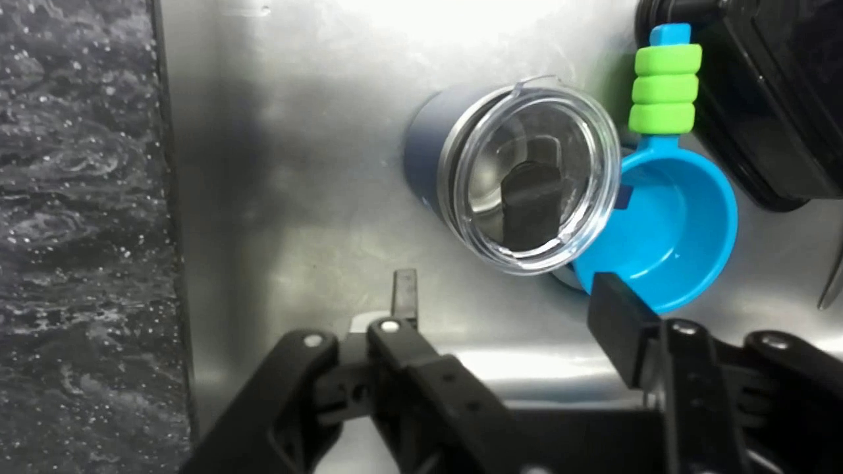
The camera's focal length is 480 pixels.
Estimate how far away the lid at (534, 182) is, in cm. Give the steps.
Physical span ≈ 8.9 cm
Opposite edges: (490, 261), (585, 95)
Span in pixels = sqrt((585 - 490)^2 + (261 - 95)^2) = 191 px
Depth = focal length * physical span / span in pixels = 480 * 8.9 / 191 = 22.4 cm
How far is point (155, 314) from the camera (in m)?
0.183
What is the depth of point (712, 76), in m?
0.315
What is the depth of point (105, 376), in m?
0.186
